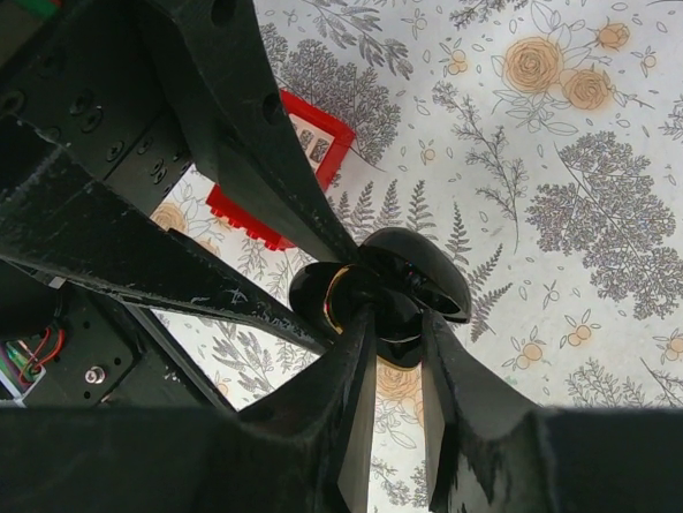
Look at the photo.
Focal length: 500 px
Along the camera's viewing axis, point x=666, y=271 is 0.307 meters out.
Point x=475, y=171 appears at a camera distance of 0.344 meters.
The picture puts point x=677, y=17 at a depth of 0.305 meters.
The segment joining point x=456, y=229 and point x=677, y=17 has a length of 0.203 meters.
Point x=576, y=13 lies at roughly 0.323 meters from the camera.
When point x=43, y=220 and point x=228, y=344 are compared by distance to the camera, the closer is point x=43, y=220.
